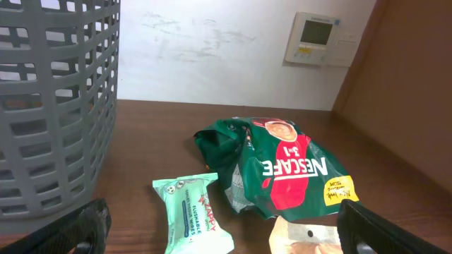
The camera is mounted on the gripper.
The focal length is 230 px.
From the hand's current position, the wipes is to the left.
Per the wrist feed, pointing the jaws at the wipes needs a move down.
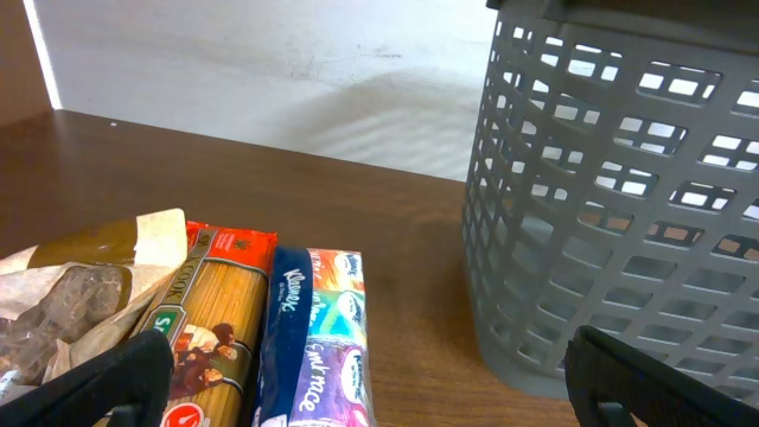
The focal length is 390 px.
From the hand's current position, the tissue pack is to the left.
